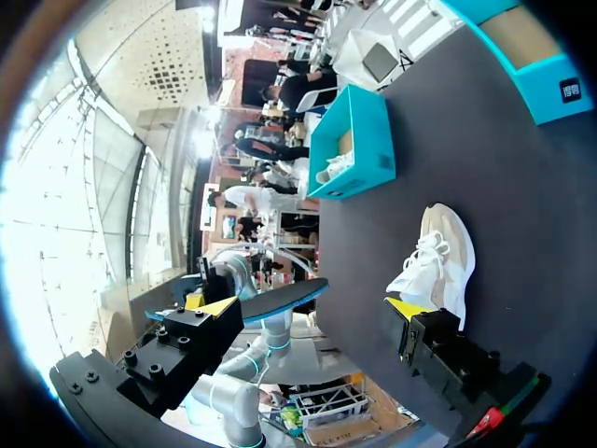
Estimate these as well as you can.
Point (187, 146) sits 4.65 metres from the camera.
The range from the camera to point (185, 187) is 5.19 metres.
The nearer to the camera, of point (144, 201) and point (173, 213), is point (144, 201).
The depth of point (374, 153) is 0.47 metres.
